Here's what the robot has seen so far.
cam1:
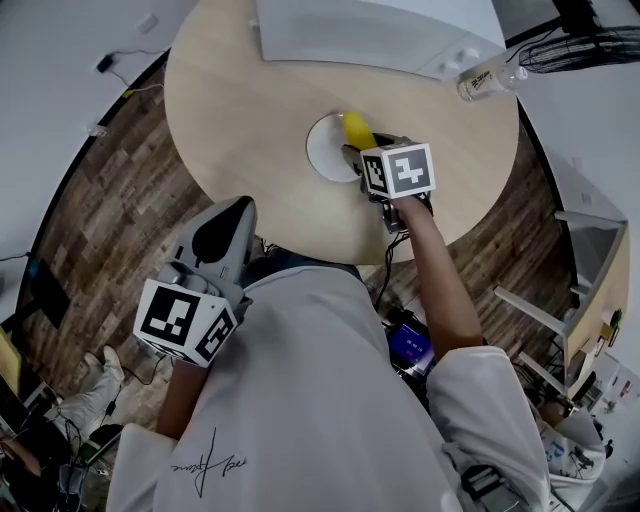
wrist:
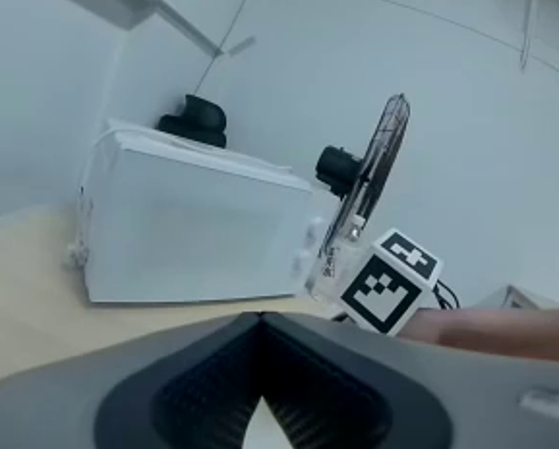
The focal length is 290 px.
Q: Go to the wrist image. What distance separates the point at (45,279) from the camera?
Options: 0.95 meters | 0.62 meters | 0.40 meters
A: 0.40 meters
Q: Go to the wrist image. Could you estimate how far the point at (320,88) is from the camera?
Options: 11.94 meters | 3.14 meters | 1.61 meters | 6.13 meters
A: 1.61 meters
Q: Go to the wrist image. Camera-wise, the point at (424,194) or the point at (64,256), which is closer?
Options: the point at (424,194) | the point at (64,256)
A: the point at (64,256)
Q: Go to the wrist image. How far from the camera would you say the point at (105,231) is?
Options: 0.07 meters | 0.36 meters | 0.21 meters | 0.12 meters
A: 0.36 meters
